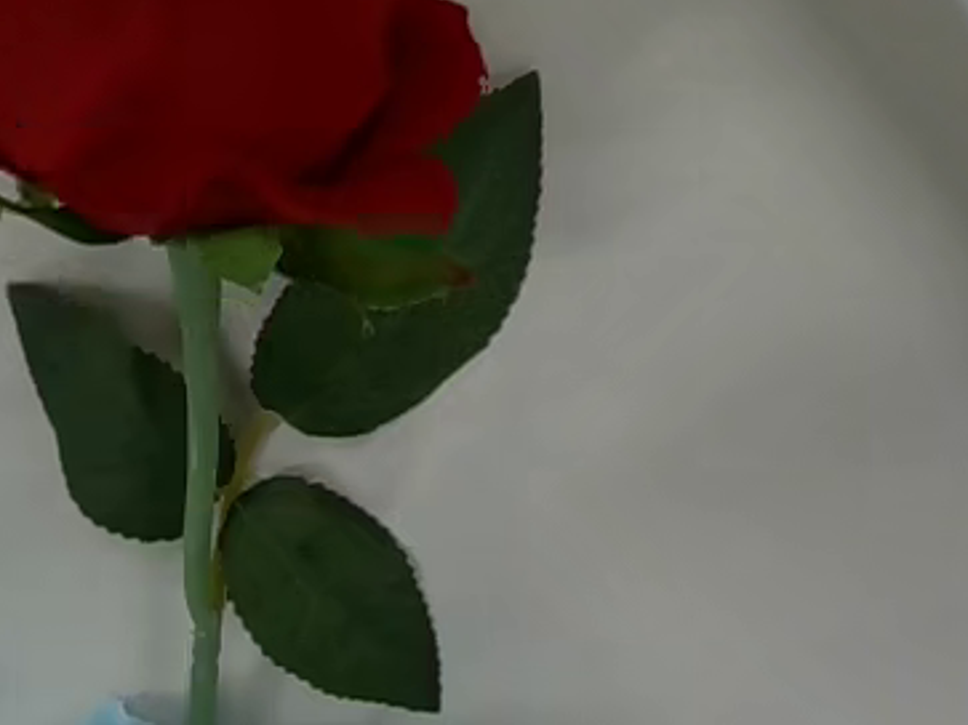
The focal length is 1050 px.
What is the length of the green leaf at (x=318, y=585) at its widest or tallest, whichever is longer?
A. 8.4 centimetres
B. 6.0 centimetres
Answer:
B
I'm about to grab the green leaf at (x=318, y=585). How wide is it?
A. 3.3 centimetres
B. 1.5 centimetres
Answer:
A
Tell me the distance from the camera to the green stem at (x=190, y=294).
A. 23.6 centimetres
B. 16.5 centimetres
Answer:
B
